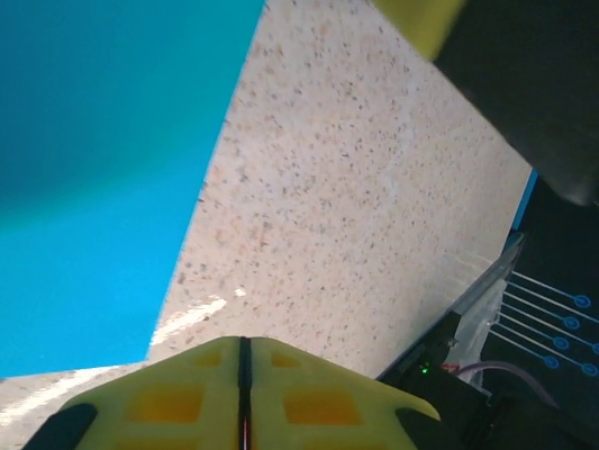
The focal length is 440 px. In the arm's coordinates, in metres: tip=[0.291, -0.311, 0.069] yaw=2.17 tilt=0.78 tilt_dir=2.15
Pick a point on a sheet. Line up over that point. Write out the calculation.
Sheet: at (27, 152)
Where the gripper would land: (108, 245)
Gap right in the image ≈ -0.016 m
Gap up in the image ≈ 0.034 m
Image right, in the arm's axes = (cos(yaw), sin(yaw)) = (cos(2.17), sin(2.17)) = (-0.564, 0.826)
Image up, in the arm's axes = (-sin(yaw), cos(yaw)) = (-0.826, -0.564)
Move = gap right × image right + gap up × image up = -0.016 × (-0.564, 0.826) + 0.034 × (-0.826, -0.564) = (-0.019, -0.032) m
Target = tip + move = (0.291, -0.311) + (-0.019, -0.032) = (0.272, -0.343) m
Distance to move = √((-0.019)² + (-0.032)²) = 0.037 m
Lined up already (within 0.02 m)? 0.037 ≥ 0.02, so no
